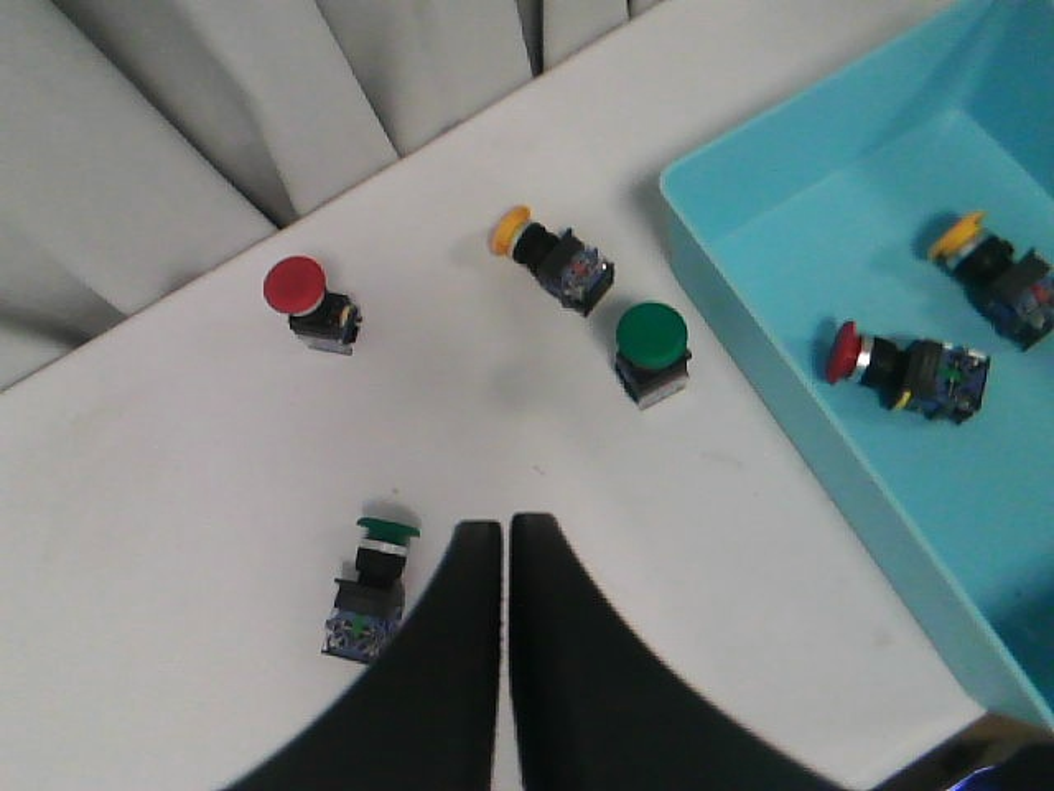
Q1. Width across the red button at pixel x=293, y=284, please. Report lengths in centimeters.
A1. roughly 3.7 centimeters

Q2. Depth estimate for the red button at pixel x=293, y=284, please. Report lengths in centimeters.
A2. It's roughly 48.5 centimeters from the lens.

